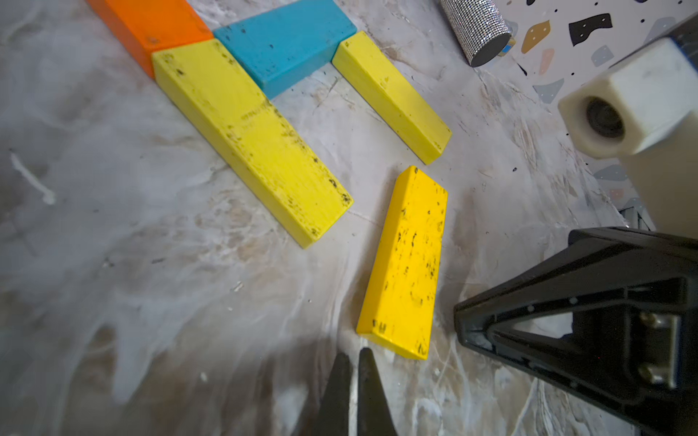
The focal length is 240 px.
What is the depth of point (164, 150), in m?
0.09
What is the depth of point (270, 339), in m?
0.09
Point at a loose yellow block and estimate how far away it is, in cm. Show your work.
Position in the image: (404, 264)
Edge pixels: (376, 253), (439, 269)
Apparent size = sqrt((439 - 376)**2 + (269 - 253)**2) = 65 px
True size ~ 3.3 cm
Depth = focal length * true size / apparent size = 240 * 3.3 / 65 = 12.2 cm
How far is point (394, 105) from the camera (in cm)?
15.3
